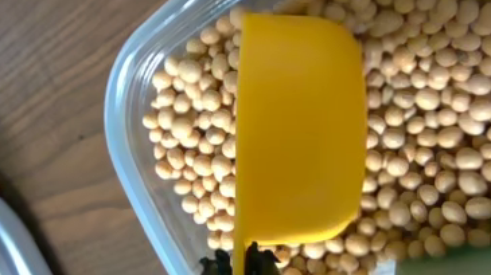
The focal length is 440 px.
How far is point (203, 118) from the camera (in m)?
0.144
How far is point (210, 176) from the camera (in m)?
0.147
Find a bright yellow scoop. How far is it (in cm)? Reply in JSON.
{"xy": [300, 103], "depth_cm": 10.4}
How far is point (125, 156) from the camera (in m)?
0.143
